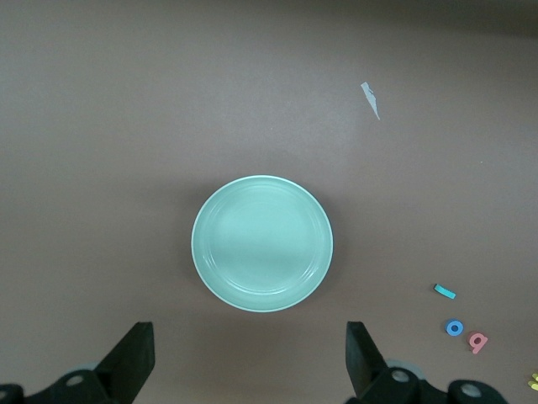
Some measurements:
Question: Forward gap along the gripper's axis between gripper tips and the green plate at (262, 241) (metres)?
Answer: 0.313

